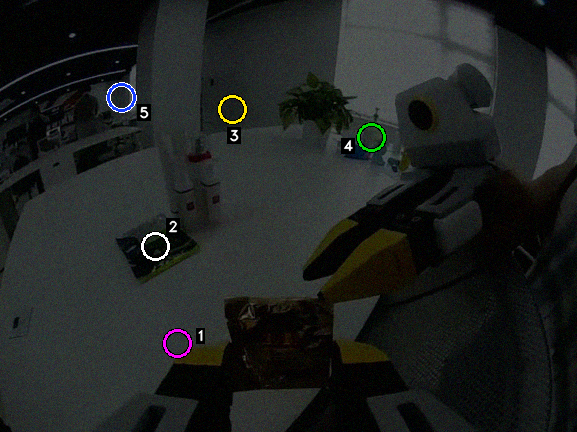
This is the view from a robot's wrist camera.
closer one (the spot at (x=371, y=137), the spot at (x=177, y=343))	spot at (x=177, y=343)
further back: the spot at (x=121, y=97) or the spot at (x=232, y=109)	spot at (x=121, y=97)
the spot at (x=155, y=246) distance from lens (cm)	32.6
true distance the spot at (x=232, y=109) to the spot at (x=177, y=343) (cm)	341.0
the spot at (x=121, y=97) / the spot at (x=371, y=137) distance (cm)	584.3
